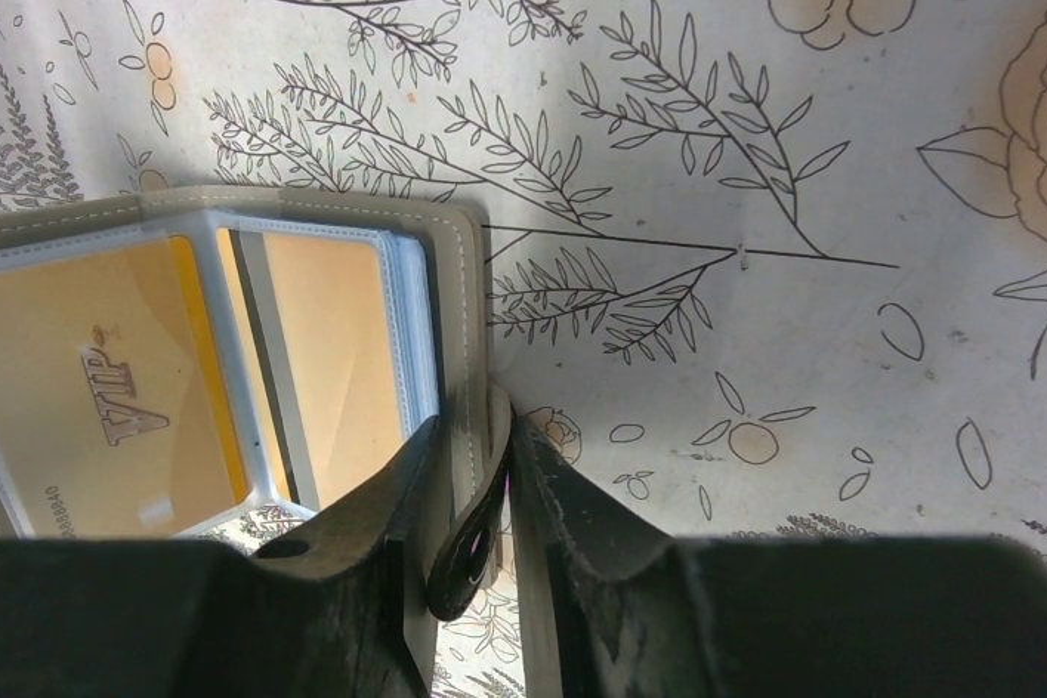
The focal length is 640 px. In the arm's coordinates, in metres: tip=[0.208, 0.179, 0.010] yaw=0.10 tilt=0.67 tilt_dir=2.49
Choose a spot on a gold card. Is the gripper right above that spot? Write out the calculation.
Gold card: pixel (77, 331)
Where the gripper would land: (478, 428)
Error right in the picture ≈ -0.089 m
Error up in the picture ≈ 0.020 m
Picture right, in the arm's axes = (cos(yaw), sin(yaw)) = (cos(0.10), sin(0.10)) = (0.995, 0.100)
Picture up, in the arm's axes = (-sin(yaw), cos(yaw)) = (-0.100, 0.995)
Move = error right · picture right + error up · picture up = -0.089 · (0.995, 0.100) + 0.020 · (-0.100, 0.995) = (-0.091, 0.011) m
Goal = tip + move = (0.208, 0.179) + (-0.091, 0.011) = (0.117, 0.190) m
Distance to move = √((-0.091)² + 0.011²) = 0.092 m
Lined up (within 0.02 m)? 0.092 ≥ 0.02, so no
